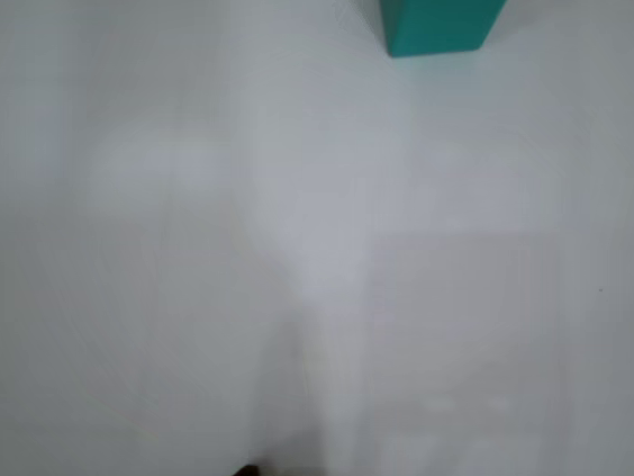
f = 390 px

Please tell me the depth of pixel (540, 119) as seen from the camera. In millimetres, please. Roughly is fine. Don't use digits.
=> one hundred thirty-five millimetres
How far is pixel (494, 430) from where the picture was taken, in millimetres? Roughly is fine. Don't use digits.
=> one hundred seventeen millimetres
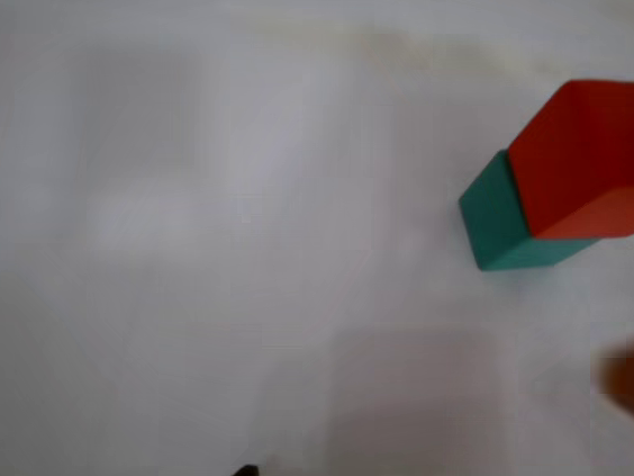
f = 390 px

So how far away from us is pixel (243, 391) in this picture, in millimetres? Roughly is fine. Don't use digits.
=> one hundred twenty-two millimetres
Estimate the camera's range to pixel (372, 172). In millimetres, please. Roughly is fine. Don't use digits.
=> one hundred fifty-eight millimetres
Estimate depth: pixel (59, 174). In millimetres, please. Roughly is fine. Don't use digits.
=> one hundred thirty-nine millimetres
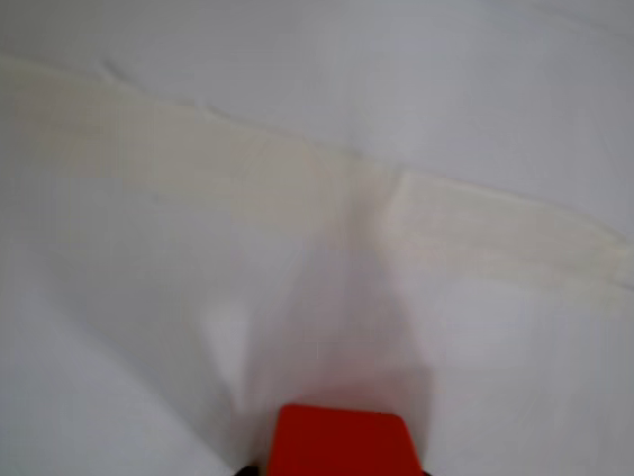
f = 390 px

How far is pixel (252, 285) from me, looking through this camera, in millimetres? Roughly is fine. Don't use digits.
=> one hundred seventeen millimetres
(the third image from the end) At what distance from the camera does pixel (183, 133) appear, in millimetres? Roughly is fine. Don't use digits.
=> one hundred thirty-one millimetres
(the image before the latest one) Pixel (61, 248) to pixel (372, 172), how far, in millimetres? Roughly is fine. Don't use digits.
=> one hundred nineteen millimetres
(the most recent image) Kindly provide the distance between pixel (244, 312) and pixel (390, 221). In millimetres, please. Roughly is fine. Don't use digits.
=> fifty-two millimetres
